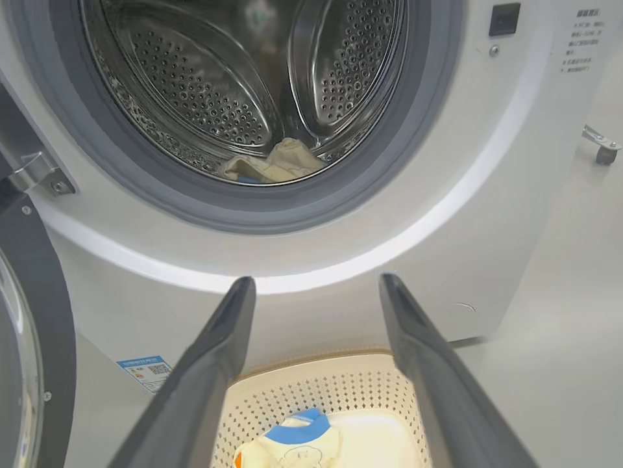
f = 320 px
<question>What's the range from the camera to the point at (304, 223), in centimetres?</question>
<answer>Around 32.5 cm.</answer>
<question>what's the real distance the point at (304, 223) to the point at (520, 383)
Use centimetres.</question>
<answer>It comes to 47.5 cm.</answer>
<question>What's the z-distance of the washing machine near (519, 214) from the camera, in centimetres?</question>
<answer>It's about 31.0 cm away.</answer>
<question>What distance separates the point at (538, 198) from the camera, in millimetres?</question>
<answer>It's roughly 297 mm from the lens.</answer>
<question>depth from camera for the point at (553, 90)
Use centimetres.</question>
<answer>Depth: 22.4 cm.</answer>
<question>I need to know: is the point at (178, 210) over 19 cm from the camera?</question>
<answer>Yep</answer>
